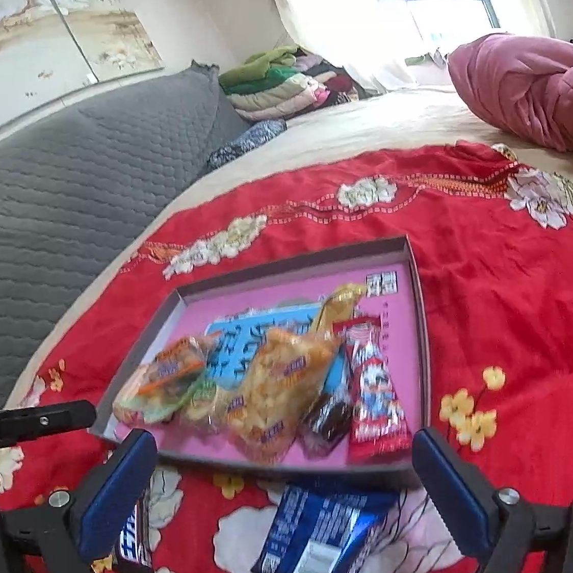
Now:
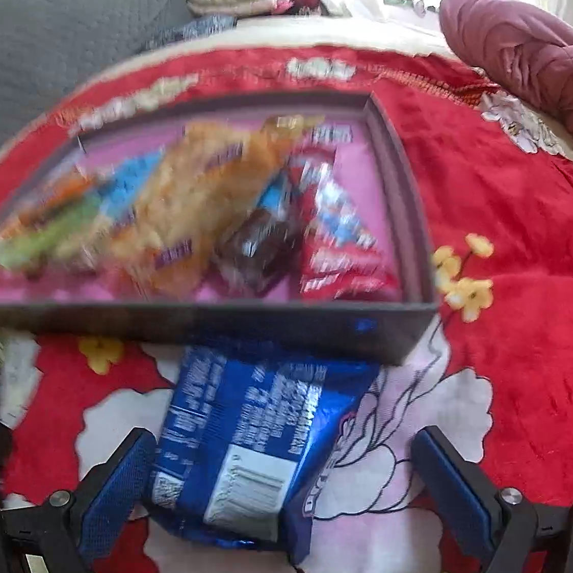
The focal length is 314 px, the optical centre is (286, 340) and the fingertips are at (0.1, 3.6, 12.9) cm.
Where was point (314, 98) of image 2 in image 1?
[363, 248]
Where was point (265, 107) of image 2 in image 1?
[326, 265]
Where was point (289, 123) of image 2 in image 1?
[344, 295]
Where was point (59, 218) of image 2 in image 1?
[184, 386]
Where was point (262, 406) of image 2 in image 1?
[327, 520]
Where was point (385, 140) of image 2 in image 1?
[418, 296]
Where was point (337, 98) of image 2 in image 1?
[381, 245]
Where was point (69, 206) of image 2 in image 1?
[191, 378]
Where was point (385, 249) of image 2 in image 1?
[412, 405]
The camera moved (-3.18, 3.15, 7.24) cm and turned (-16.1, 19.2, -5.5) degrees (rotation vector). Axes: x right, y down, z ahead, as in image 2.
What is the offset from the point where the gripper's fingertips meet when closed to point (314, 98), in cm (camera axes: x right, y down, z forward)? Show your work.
In image 1: (363, 248)
Lens distortion: too large to triangulate
Depth by eye ≈ 20.5 cm
Right of the camera ≈ 2.4 cm
Down from the camera ≈ -20.4 cm
Offset = (right, down, depth) − fingertips = (2.4, -20.4, 20.5) − (0.1, 3.6, 12.9) = (2.3, -24.0, 7.6) cm
Is that point where the fingertips would close? no
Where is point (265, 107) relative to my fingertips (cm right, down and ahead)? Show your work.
In image 1: (326, 265)
Lens distortion: too large to triangulate
Depth by eye ≈ 21.6 cm
Right of the camera ≈ -1.8 cm
Down from the camera ≈ -20.1 cm
Offset = (right, down, depth) − fingertips = (-1.8, -20.1, 21.6) − (0.1, 3.6, 12.9) = (-1.9, -23.7, 8.7) cm
Is that point where the fingertips would close? no
